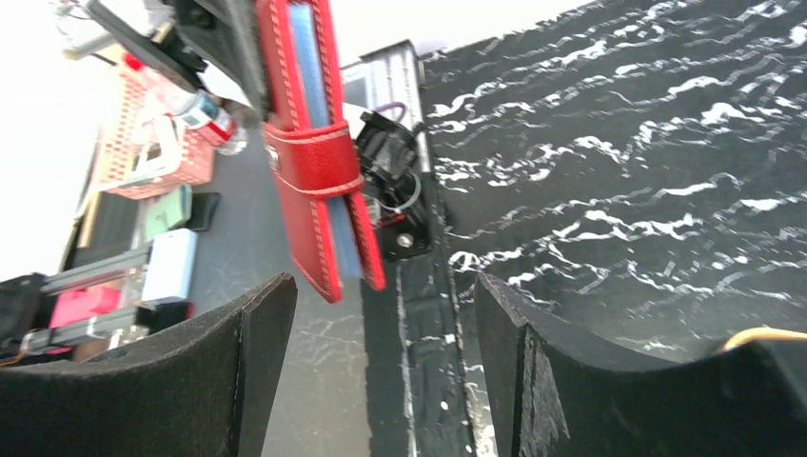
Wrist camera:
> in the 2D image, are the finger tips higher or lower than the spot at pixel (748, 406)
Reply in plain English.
In the 2D image, the finger tips appear higher than the spot at pixel (748, 406).
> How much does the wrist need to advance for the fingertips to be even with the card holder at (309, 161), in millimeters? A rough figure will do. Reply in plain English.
Along the tool axis, the card holder at (309, 161) sits beyond the tool tip by 17 mm.
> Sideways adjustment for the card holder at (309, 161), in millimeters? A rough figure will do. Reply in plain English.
The arm's lateral step to align the jaws with the card holder at (309, 161) is 21 mm left.
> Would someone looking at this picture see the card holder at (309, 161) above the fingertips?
Yes.
